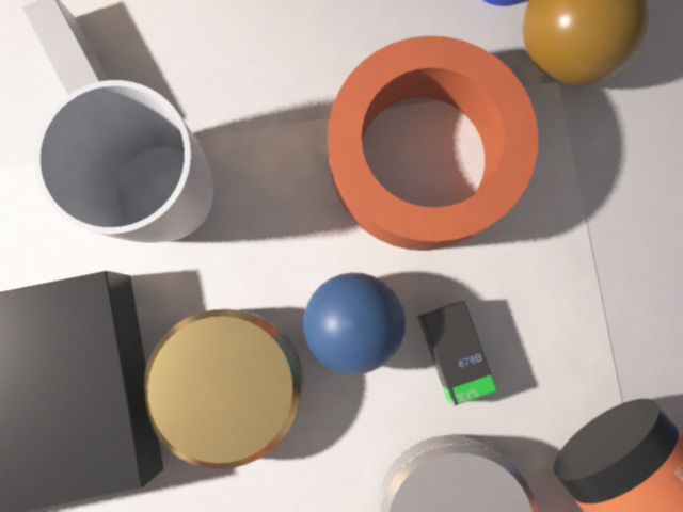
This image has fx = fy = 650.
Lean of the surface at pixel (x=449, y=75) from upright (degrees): 1
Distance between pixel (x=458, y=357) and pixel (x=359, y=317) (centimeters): 6.8
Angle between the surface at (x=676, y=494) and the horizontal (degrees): 6
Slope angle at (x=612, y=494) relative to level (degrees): 37
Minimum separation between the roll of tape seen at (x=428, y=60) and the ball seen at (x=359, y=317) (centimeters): 2.3
